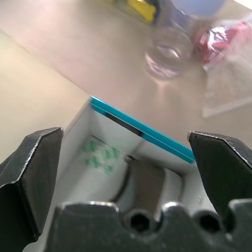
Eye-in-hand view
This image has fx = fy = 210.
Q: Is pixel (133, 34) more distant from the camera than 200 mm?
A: Yes.
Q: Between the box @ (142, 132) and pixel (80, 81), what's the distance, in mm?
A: 150 mm.
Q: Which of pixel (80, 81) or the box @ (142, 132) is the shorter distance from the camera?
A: The box @ (142, 132).
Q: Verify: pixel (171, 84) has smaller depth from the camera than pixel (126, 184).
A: No.
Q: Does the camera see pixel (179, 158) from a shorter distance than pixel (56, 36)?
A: Yes.
